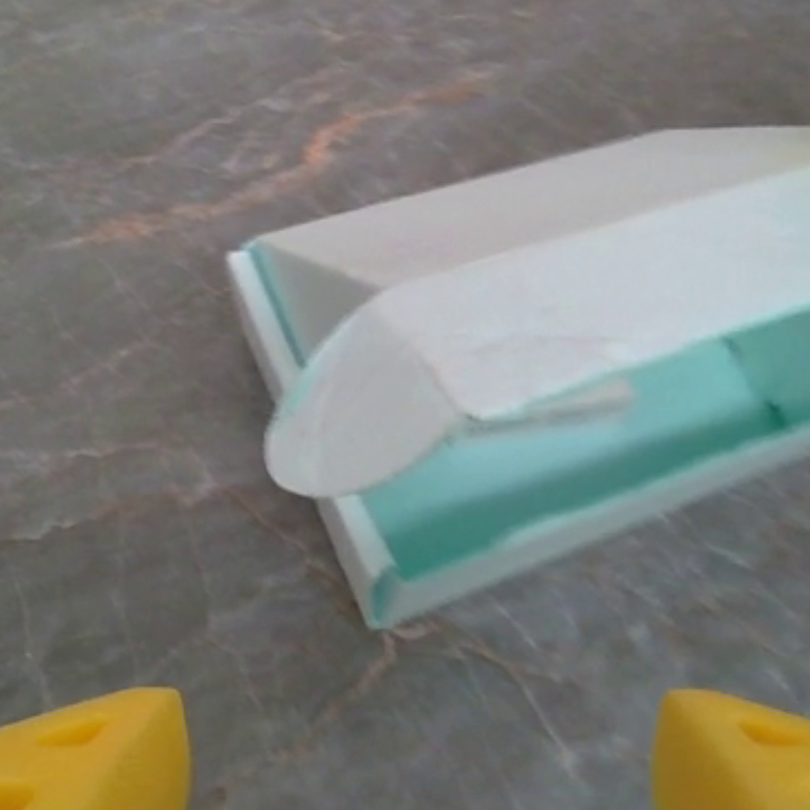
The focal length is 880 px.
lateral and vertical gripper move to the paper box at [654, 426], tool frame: 0.072 m right, 0.052 m down
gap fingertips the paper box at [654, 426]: 0.195 m
